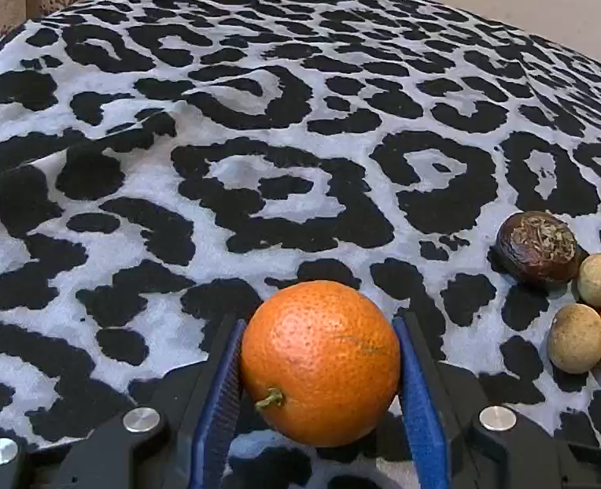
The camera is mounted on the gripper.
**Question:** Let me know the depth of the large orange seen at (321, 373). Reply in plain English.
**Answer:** The camera's distance to the large orange seen at (321, 373) comes out to 3.8 in.

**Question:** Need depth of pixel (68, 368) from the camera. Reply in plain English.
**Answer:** The camera sees pixel (68, 368) at a depth of 5.3 in.

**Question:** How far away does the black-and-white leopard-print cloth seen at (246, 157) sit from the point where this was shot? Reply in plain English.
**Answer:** From where the picture was taken, the black-and-white leopard-print cloth seen at (246, 157) is about 8.7 in away.

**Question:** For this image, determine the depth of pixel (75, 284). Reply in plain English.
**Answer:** The camera is separated from pixel (75, 284) by 6.1 in.

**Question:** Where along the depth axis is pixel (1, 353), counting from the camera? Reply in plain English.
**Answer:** The distance between the lens and pixel (1, 353) is 5.1 in.

